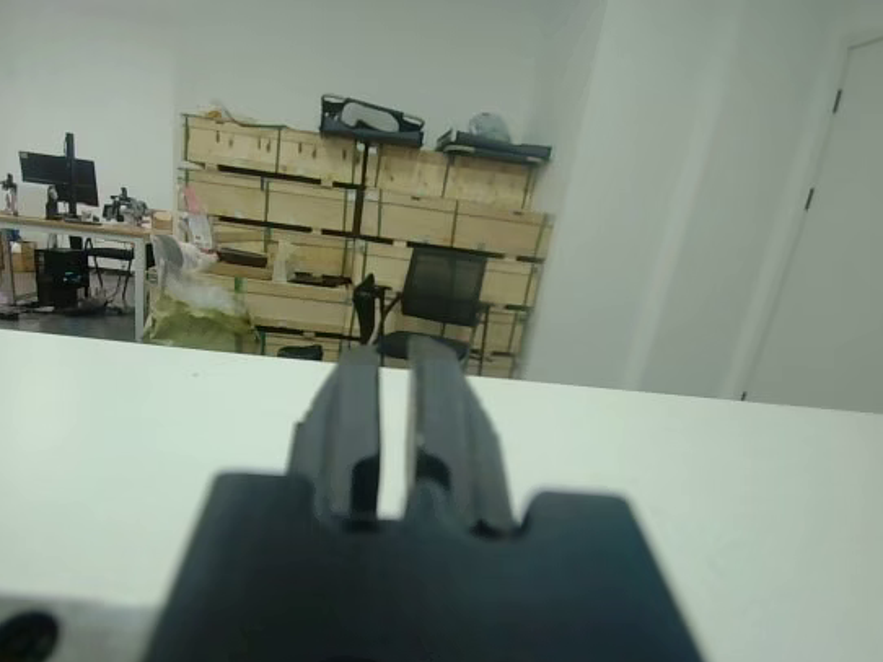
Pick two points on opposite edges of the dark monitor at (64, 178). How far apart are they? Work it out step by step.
Physical span ≈ 47.1 cm
Opposite edges: (22, 172), (94, 183)
Span in pixels = √((94 - 22)² + (183 - 172)²) = 73 px
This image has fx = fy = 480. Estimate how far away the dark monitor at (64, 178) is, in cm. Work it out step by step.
Depth = focal length × physical span / span in pixels = 480 × 47.1 / 73 = 309.7 cm
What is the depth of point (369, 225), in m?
2.674
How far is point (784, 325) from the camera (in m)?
2.426
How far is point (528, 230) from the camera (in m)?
2.672
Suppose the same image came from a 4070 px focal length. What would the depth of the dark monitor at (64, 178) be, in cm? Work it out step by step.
Depth = focal length × physical span / span in pixels = 4070 × 47.1 / 73 = 2626.0 cm
